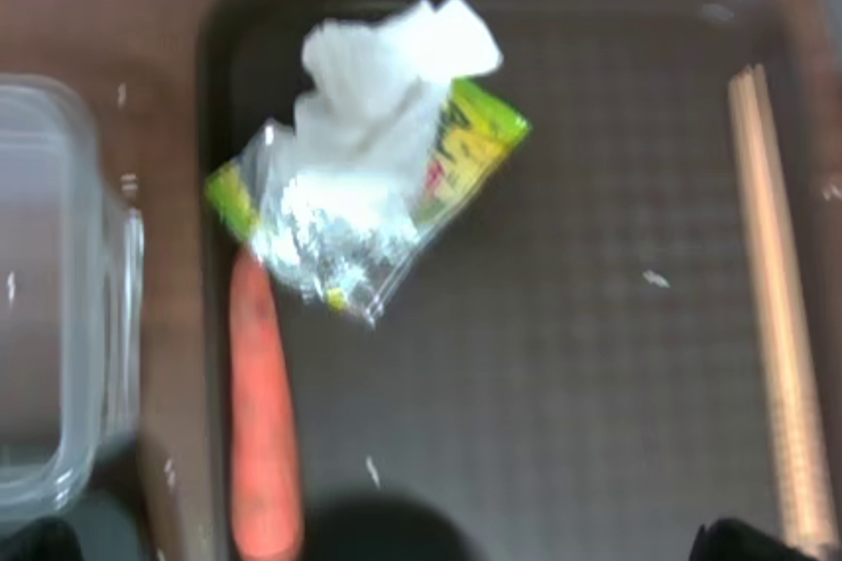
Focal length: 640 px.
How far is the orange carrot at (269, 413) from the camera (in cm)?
26.2
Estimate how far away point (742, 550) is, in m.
0.086
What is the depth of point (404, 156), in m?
0.286
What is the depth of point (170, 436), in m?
0.286
